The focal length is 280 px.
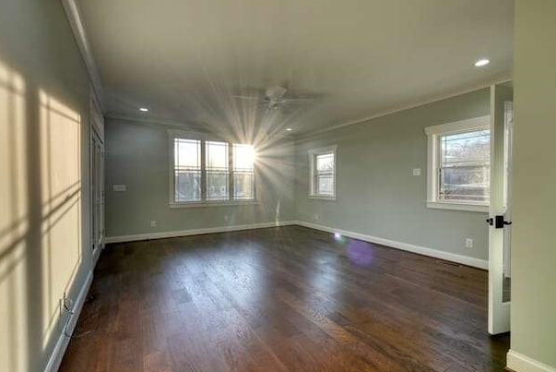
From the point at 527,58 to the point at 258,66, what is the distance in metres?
2.41

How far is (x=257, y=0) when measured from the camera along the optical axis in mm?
2088

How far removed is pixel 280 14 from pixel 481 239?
152 inches

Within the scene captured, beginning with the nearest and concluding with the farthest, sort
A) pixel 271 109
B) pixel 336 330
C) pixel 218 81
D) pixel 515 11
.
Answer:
pixel 515 11 < pixel 336 330 < pixel 218 81 < pixel 271 109

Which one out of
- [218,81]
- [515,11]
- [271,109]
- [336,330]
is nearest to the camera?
[515,11]

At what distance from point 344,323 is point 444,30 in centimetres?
274

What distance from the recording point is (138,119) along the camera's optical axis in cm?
573

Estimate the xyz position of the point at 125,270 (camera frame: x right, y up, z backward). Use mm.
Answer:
(-2119, -1172, -3904)

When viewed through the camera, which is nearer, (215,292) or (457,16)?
(457,16)

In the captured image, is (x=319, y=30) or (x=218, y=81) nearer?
(x=319, y=30)

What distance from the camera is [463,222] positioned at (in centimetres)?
404

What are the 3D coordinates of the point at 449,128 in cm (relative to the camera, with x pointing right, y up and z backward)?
(259, 86, -416)

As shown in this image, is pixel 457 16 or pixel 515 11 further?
pixel 457 16

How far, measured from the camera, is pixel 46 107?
5.74 ft

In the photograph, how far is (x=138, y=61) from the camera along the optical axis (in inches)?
123

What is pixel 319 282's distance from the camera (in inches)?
133

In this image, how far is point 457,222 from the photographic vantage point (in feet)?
13.5

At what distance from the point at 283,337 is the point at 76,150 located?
2.48 m

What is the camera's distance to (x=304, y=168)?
24.7ft

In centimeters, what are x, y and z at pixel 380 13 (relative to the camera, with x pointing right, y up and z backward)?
(83, 139, -224)

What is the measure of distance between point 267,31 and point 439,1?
137 cm

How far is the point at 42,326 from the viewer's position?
64.8 inches

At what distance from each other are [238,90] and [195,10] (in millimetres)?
1815
